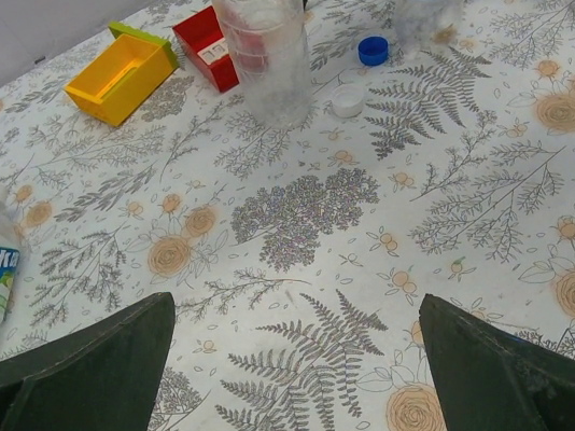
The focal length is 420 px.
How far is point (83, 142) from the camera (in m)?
0.46
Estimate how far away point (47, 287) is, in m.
0.38
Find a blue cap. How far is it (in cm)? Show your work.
Position in the image: (373, 50)
Opposite edges: (359, 51), (388, 51)
Size in the image = 388 − 359 = 29 px
Actual size ≈ 2.9 cm
Depth = focal length × actual size ÷ size in the image = 420 × 2.9 ÷ 29 = 42.0 cm
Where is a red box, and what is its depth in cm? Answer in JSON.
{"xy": [198, 33], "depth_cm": 48.8}
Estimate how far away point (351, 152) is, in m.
0.39
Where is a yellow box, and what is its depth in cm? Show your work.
Position in the image: (124, 94)
Opposite edges: (86, 111), (154, 44)
Size in the image = √((154 − 86)² + (111 − 44)²) = 95 px
Actual size ≈ 10.7 cm
Depth = focal length × actual size ÷ size in the image = 420 × 10.7 ÷ 95 = 47.3 cm
